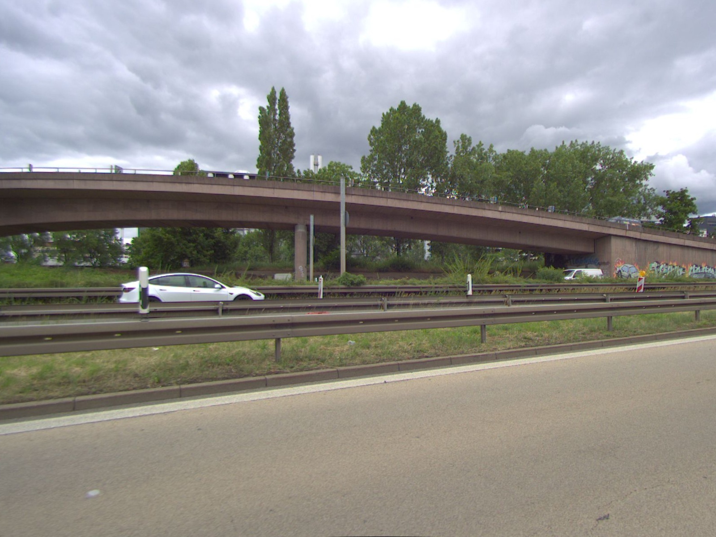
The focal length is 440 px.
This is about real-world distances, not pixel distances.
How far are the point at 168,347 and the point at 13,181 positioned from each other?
37.6m

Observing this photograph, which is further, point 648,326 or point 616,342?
point 648,326

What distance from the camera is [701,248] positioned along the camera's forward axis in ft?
160

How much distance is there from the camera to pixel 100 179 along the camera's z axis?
112ft

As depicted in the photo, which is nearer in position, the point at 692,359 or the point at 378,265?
the point at 692,359

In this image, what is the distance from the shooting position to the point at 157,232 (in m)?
48.2

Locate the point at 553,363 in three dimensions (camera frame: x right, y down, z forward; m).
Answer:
(3.17, 1.47, 6.95)

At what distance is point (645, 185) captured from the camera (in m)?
66.4

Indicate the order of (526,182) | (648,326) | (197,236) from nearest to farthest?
(648,326), (197,236), (526,182)

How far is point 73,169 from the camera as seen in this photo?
113 feet

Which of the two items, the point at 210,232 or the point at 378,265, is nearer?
the point at 378,265

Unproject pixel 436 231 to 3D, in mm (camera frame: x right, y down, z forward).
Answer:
(7158, -3217, 39708)

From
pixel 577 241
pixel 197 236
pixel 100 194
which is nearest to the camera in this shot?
pixel 100 194

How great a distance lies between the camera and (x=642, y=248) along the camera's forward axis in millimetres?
45234

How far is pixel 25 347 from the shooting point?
4.94 m

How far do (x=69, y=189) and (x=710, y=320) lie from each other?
135 ft

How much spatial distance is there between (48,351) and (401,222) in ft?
114

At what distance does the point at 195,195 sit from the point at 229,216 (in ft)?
9.82

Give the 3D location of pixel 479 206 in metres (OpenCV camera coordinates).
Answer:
(10.70, -5.23, 38.04)

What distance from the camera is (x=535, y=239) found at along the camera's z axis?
141 feet

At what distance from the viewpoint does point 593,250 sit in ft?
148

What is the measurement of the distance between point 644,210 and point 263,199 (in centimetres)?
6118

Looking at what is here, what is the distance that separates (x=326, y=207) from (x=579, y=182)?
38213 mm
